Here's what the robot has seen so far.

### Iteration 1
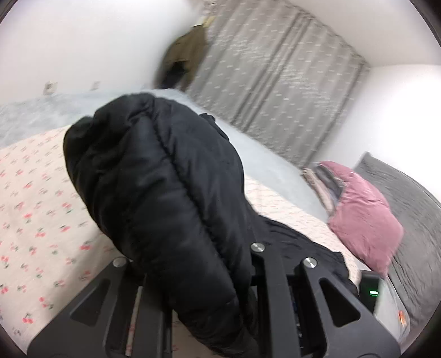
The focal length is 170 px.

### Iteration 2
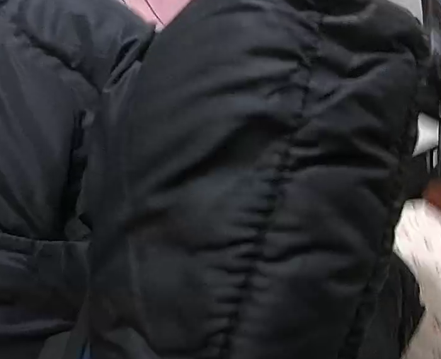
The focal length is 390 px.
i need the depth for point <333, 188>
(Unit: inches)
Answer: As far as I can tell, point <333, 188> is 2.4 inches from the camera.
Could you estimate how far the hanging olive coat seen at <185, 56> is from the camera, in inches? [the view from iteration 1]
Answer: In camera coordinates, the hanging olive coat seen at <185, 56> has a depth of 71.0 inches.
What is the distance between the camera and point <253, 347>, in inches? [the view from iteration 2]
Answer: The estimated depth of point <253, 347> from the camera is 2.2 inches.
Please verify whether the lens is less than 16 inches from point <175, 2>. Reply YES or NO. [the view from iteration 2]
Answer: NO
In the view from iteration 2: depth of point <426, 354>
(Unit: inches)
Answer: The camera is separated from point <426, 354> by 9.1 inches.
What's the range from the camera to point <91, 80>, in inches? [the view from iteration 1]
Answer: The picture puts point <91, 80> at a depth of 40.2 inches.
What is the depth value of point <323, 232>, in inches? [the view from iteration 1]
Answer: Relative to the camera, point <323, 232> sits at a depth of 24.3 inches.
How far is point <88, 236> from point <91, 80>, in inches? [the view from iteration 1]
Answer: The distance from point <88, 236> to point <91, 80> is 61.7 inches.
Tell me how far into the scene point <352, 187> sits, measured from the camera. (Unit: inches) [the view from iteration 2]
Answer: The picture puts point <352, 187> at a depth of 2.4 inches.
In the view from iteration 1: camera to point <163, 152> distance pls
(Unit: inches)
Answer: Looking through the camera, point <163, 152> is about 2.6 inches away.
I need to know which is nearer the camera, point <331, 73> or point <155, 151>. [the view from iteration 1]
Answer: Of point <331, 73> and point <155, 151>, the camera is closer to point <155, 151>.
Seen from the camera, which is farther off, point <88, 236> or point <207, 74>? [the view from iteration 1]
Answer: Between point <88, 236> and point <207, 74>, the one lying at greater depth is point <207, 74>.
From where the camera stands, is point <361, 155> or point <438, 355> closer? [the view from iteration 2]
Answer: Between point <361, 155> and point <438, 355>, the lens is nearest to point <361, 155>.
